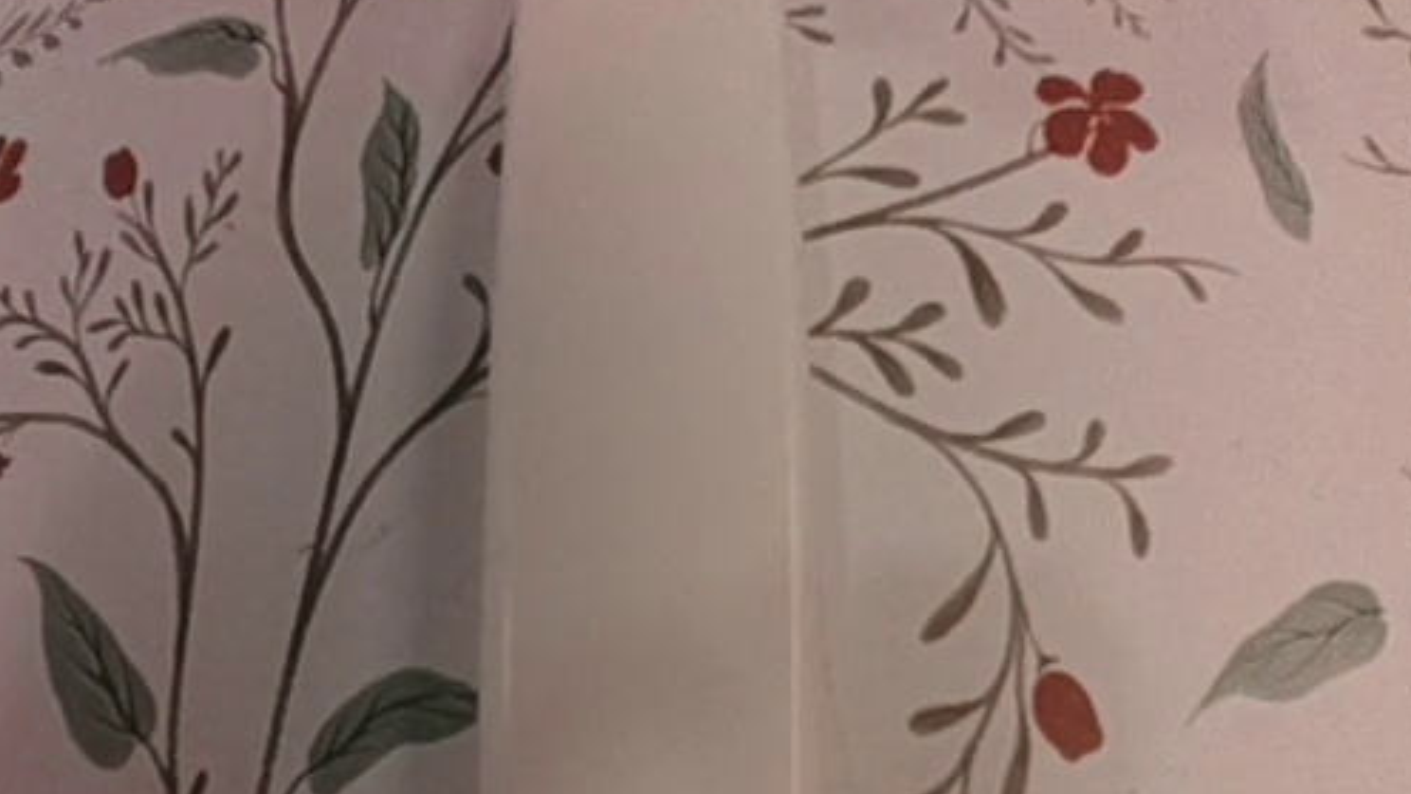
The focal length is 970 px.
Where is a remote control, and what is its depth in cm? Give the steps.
Location: (647, 414)
Opposite edges: (487, 544), (806, 544)
Size in the image = 806 − 487 = 319 px
Physical size ≈ 2.7 cm
Depth = focal length × physical size ÷ size in the image = 970 × 2.7 ÷ 319 = 8.2 cm
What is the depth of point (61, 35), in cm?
13.3
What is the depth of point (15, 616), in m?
0.112
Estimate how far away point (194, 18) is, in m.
0.130
